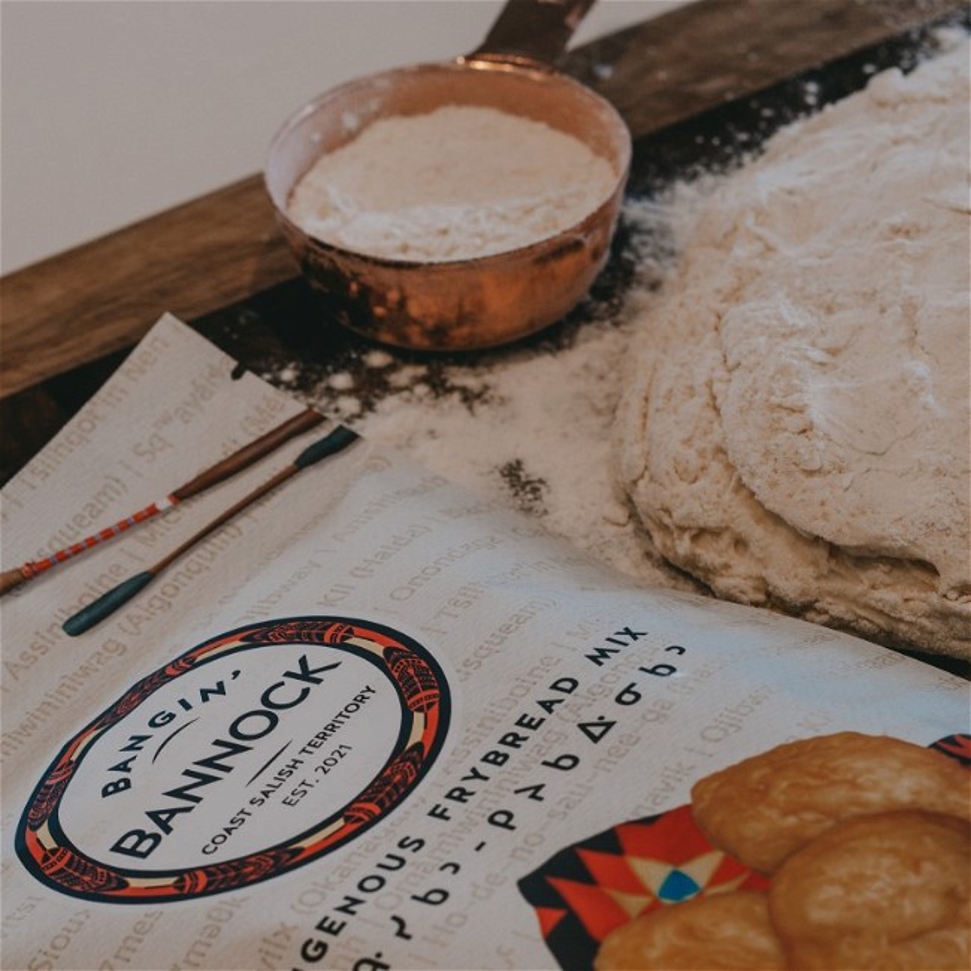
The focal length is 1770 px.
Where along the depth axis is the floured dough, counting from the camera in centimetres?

Roughly 45.2 cm from the viewpoint.

